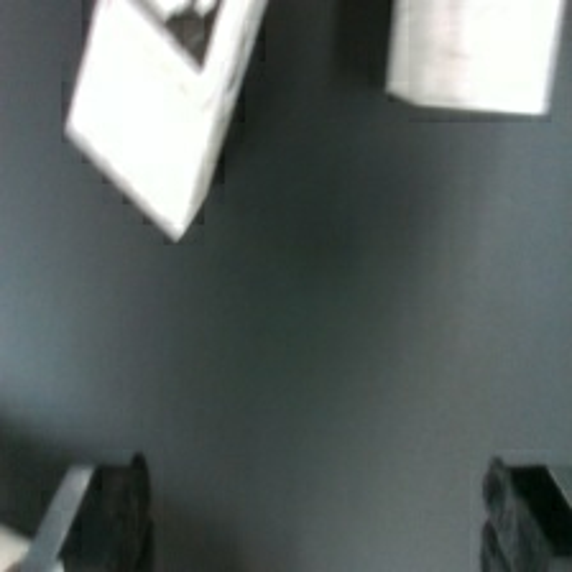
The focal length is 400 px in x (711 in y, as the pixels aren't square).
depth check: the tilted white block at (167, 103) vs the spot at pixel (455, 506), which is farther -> The more distant is the spot at pixel (455, 506).
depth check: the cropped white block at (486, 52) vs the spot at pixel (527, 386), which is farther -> The more distant is the spot at pixel (527, 386).
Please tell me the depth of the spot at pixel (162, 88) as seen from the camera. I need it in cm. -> Roughly 9.6 cm.
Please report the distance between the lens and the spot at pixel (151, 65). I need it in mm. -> It's roughly 95 mm from the lens.
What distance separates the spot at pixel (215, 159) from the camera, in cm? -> Roughly 12.3 cm.
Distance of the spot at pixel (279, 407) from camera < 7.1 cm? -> No
